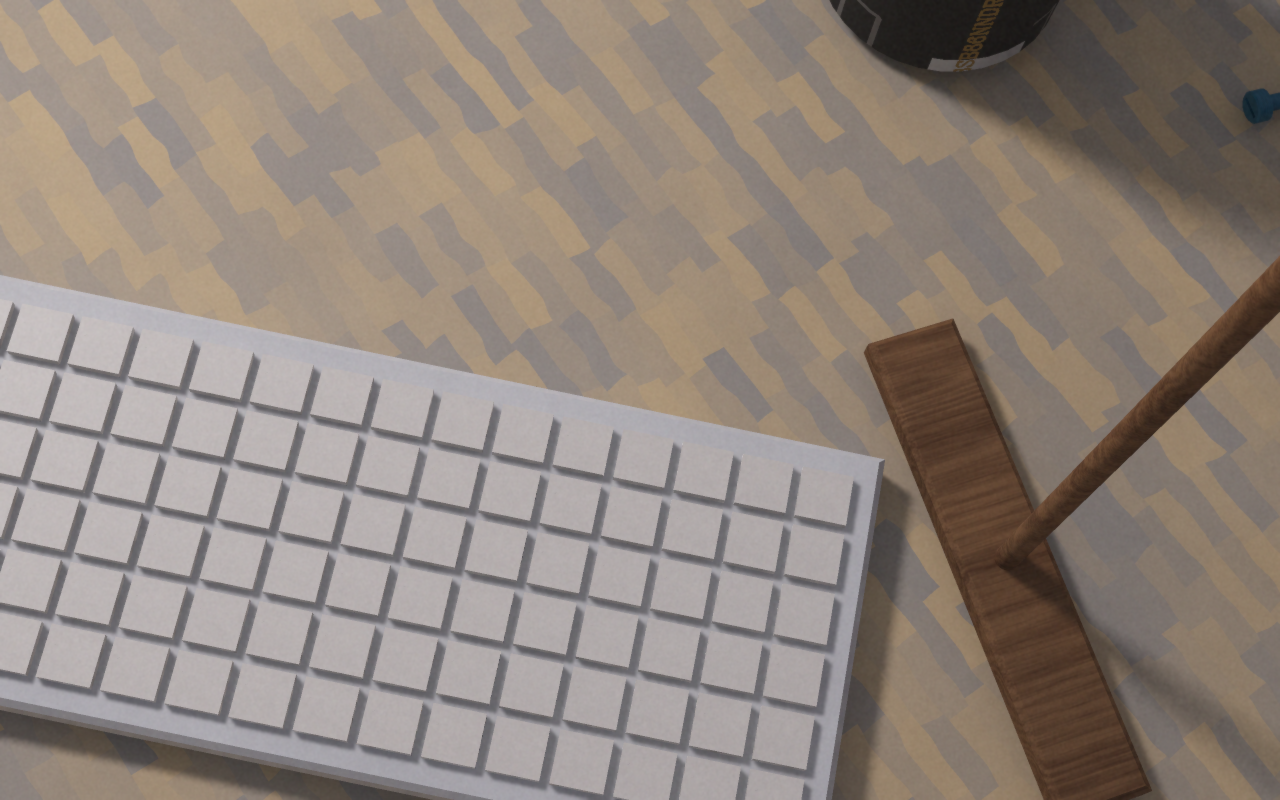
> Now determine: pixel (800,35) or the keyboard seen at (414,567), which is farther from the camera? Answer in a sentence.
I think pixel (800,35).
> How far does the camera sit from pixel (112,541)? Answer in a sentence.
The camera is 566 millimeters from pixel (112,541).
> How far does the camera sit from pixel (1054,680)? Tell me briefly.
Roughly 578 millimeters from the viewpoint.
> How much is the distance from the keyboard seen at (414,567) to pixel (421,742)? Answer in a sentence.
It comes to 53 millimeters.
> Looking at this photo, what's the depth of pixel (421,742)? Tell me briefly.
556 millimeters, roughly.
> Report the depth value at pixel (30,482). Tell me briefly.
Around 573 millimeters.
